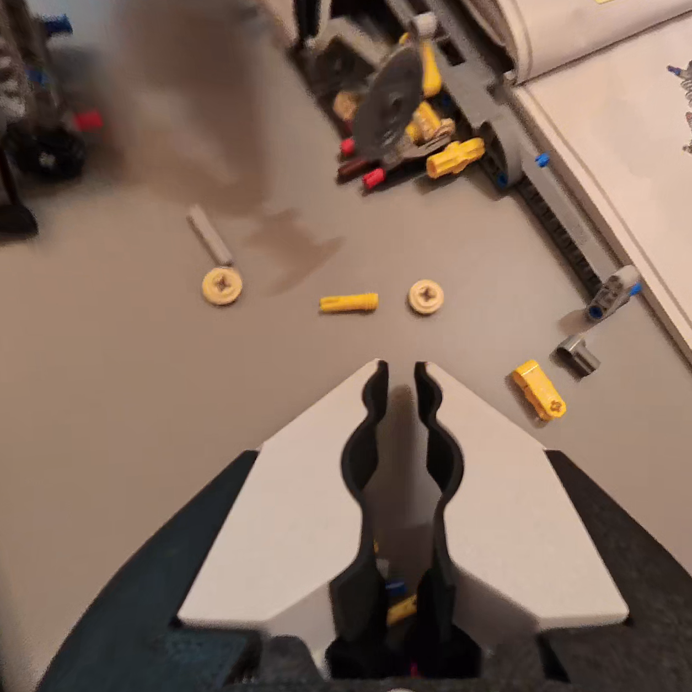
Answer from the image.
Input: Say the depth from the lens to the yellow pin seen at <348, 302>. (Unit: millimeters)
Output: 164 mm.
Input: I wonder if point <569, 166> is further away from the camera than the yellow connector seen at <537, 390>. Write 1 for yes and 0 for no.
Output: 1
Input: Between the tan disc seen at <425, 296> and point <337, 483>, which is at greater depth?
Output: The tan disc seen at <425, 296>.
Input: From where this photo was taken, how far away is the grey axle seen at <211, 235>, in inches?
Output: 6.7 in.
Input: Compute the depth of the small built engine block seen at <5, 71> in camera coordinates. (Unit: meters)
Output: 0.171 m.
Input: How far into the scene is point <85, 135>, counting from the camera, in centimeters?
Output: 18.8 cm.
